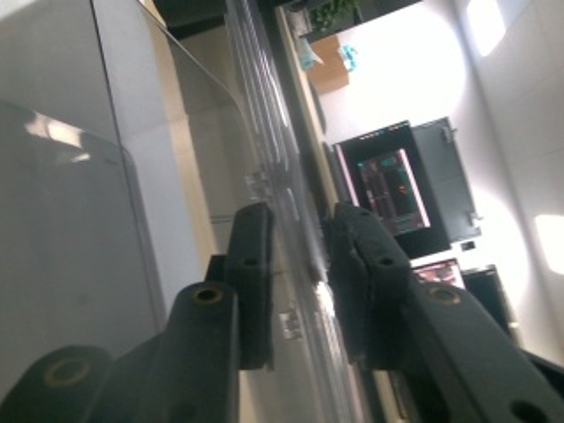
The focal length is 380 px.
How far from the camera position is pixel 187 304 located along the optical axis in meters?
0.067

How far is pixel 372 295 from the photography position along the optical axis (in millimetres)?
72

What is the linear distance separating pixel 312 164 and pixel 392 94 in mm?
3254

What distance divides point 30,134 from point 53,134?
1.8 cm

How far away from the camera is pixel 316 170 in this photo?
1.097 meters

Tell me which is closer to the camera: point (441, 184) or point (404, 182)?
point (404, 182)

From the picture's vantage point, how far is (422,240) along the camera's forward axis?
167.3 centimetres

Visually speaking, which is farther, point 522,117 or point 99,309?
point 522,117

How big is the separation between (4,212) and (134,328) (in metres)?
0.110

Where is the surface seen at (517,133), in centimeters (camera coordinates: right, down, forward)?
(214.3, -71.6, 354.4)

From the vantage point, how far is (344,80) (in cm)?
386.5

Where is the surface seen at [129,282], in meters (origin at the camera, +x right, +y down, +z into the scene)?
(-0.104, 0.049, 0.258)

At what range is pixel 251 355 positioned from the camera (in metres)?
0.073

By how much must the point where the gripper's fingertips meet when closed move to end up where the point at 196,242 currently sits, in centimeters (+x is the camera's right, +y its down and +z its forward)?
(-8.8, 2.4, 25.7)

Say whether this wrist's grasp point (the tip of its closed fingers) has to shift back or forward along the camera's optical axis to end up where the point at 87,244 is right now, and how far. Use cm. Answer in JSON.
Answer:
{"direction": "forward", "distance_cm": 11.7}

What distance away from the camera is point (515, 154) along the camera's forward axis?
11.994 ft

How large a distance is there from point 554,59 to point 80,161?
3.553m

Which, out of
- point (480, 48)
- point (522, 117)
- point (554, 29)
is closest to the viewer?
point (554, 29)

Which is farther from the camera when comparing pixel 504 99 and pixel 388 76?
pixel 388 76

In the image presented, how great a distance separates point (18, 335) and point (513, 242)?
4.375 metres

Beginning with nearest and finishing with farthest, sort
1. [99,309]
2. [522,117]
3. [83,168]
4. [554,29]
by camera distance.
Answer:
[99,309]
[83,168]
[554,29]
[522,117]

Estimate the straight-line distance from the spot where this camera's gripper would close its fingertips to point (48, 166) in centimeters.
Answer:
17.8

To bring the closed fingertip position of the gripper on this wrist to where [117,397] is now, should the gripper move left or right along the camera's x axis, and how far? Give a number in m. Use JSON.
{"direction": "left", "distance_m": 0.028}

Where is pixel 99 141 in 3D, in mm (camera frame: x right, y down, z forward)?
(-131, -50, 270)

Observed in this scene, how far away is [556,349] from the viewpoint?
375.4cm

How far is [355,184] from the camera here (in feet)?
5.801

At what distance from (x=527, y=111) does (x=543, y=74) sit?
37.4 centimetres
